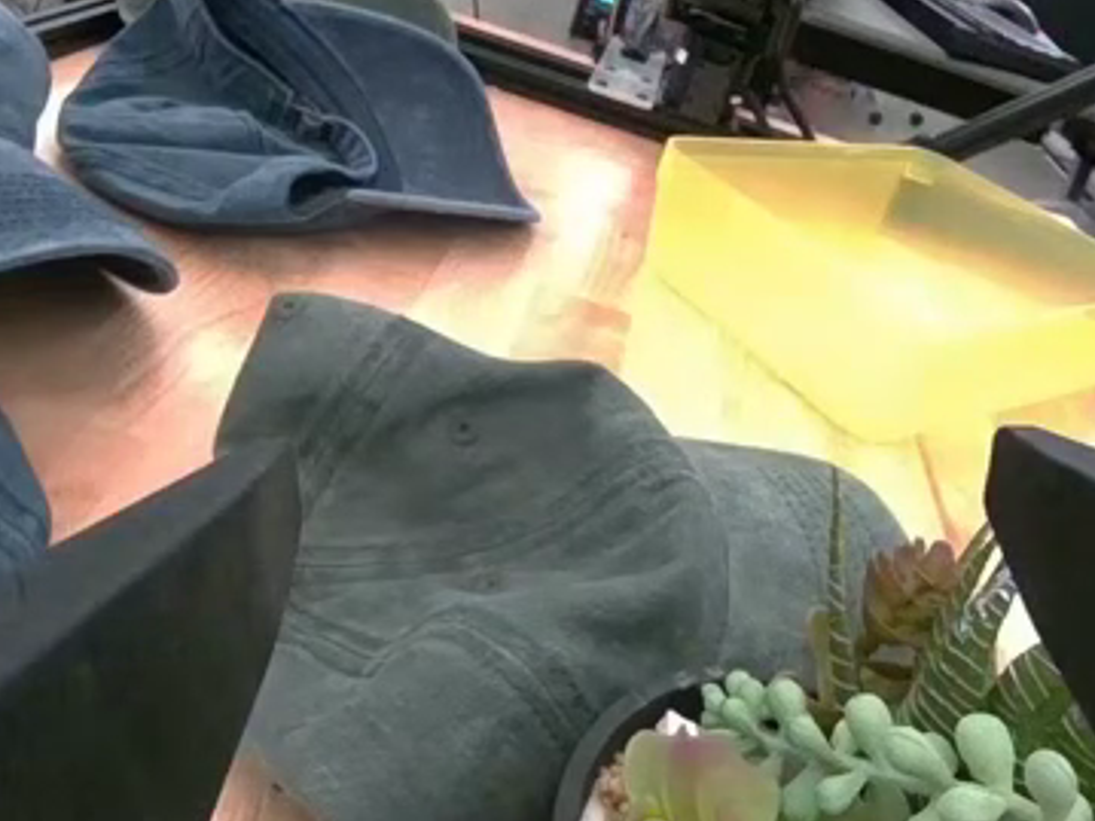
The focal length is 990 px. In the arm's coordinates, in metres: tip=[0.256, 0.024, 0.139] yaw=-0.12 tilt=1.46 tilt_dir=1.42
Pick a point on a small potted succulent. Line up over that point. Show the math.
Small potted succulent: pixel (840, 727)
Going straight down, the gripper lands: below the picture
Gap right in the picture ≈ 0.054 m
Gap up in the picture ≈ 0.021 m
Picture right, in the arm's axes = (cos(yaw), sin(yaw)) = (cos(-0.12), sin(-0.12)) = (0.993, -0.120)
Picture up, in the arm's axes = (-sin(yaw), cos(yaw)) = (0.120, 0.993)
Move = gap right × picture right + gap up × picture up = 0.054 × (0.993, -0.120) + 0.021 × (0.120, 0.993) = (0.056, 0.014) m
New position = tip + move = (0.256, 0.024) + (0.056, 0.014) = (0.312, 0.038) m
Distance to move = √(0.056² + 0.014²) = 0.058 m
Already lined up (within 0.02 m)? 0.058 ≥ 0.02, so no
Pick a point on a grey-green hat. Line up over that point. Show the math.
Grey-green hat: pixel (471, 511)
Going straight down, the gripper lands: below the picture
Gap right in the picture ≈ 0.000 m
Gap up in the picture ≈ 0.119 m
Picture right, in the arm's axes = (cos(yaw), sin(yaw)) = (cos(-0.12), sin(-0.12)) = (0.993, -0.120)
Picture up, in the arm's axes = (-sin(yaw), cos(yaw)) = (0.120, 0.993)
Move = gap right × picture right + gap up × picture up = 0.000 × (0.993, -0.120) + 0.119 × (0.120, 0.993) = (0.014, 0.118) m
New position = tip + move = (0.256, 0.024) + (0.014, 0.118) = (0.270, 0.142) m
Distance to move = √(0.014² + 0.118²) = 0.119 m
Already lined up (within 0.02 m)? 0.119 ≥ 0.02, so no
